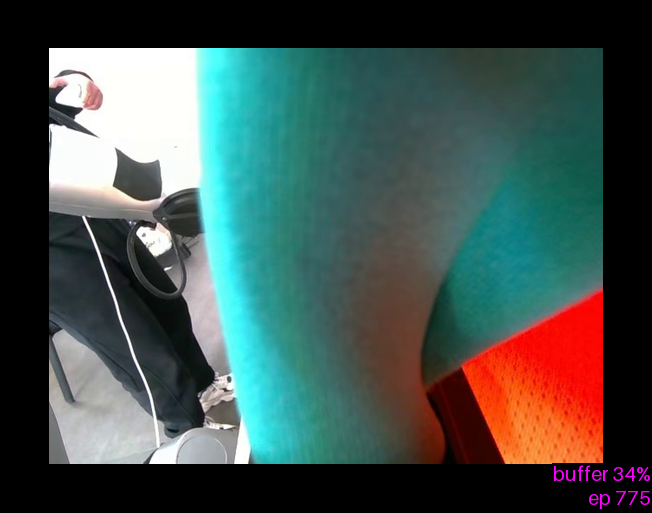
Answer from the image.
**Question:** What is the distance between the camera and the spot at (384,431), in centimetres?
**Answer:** 6.5 cm.

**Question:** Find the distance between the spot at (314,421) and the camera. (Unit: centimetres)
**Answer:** 6.2 cm.

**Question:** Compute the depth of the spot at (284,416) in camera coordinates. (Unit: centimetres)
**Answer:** 6.2 cm.

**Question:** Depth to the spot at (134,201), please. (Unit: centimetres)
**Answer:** 30.7 cm.

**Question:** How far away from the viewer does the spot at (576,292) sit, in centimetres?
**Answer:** 6.9 cm.

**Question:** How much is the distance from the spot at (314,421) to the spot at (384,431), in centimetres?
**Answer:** 1.4 cm.

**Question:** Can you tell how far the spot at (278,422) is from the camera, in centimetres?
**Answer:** 6.2 cm.

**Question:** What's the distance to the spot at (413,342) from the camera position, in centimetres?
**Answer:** 6.5 cm.

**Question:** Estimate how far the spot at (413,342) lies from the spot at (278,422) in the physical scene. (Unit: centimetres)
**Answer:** 2.9 cm.

